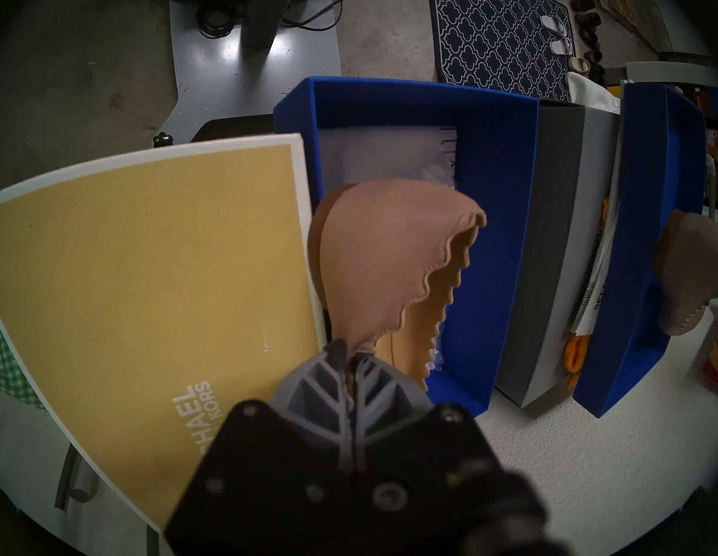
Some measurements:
[request] Tell me if the spot at pixel column 166, row 439 is nearer to the camera than 300 millimetres. Reply YES or NO.
[reply] YES
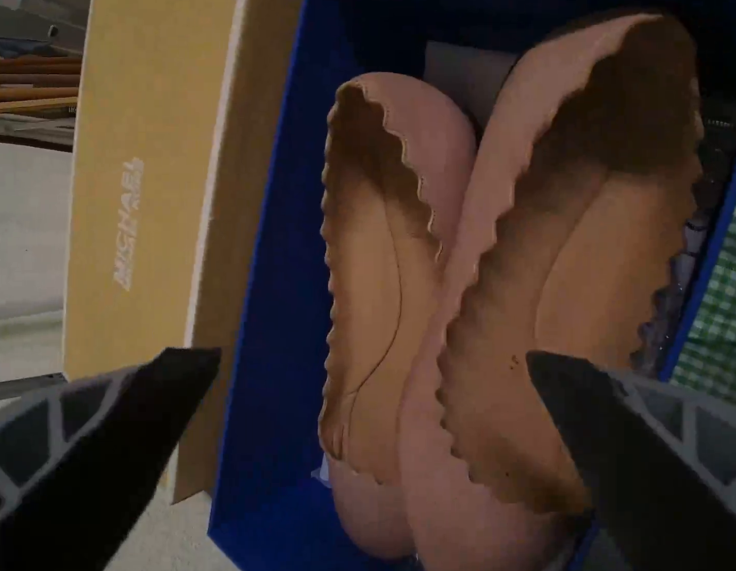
[request] Tell me if the spot at pixel column 325, row 502 is nearer to the camera than 720 millimetres. Reply YES or NO.
[reply] YES
